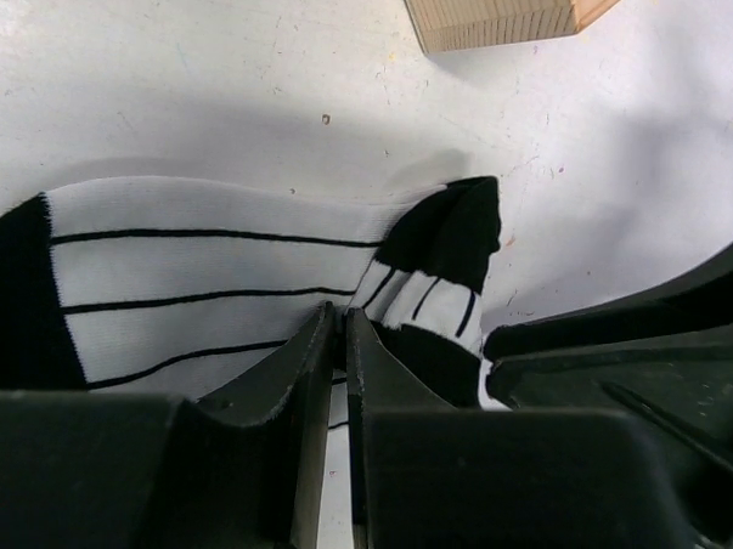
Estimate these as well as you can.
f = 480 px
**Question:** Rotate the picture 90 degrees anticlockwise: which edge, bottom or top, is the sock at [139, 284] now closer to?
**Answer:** bottom

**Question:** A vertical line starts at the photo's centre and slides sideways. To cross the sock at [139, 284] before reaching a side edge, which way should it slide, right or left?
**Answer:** left

